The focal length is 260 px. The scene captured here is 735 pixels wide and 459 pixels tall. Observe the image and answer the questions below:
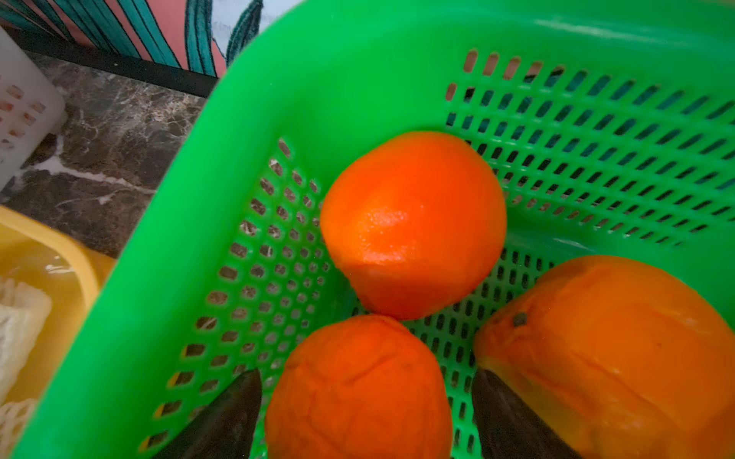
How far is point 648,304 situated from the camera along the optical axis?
0.268 ft

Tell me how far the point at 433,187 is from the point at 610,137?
0.252 feet

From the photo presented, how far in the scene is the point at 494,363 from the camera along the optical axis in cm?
10.6

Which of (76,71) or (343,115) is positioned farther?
(76,71)

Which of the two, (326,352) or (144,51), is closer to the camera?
(326,352)

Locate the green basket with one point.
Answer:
(159,277)

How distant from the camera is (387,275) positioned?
0.090 meters

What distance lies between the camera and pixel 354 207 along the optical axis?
93 millimetres

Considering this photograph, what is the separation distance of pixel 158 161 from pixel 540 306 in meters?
0.249

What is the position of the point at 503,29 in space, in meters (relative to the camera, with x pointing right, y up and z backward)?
(0.046, 0.064, -0.085)

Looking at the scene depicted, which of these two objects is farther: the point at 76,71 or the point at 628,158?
the point at 76,71

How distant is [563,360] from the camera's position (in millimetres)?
84

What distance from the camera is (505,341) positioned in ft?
0.330

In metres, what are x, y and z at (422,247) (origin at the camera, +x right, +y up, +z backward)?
(0.020, -0.004, -0.087)

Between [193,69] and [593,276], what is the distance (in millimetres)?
326

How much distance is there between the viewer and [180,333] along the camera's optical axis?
0.069 metres

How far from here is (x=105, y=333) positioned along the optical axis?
0.197ft
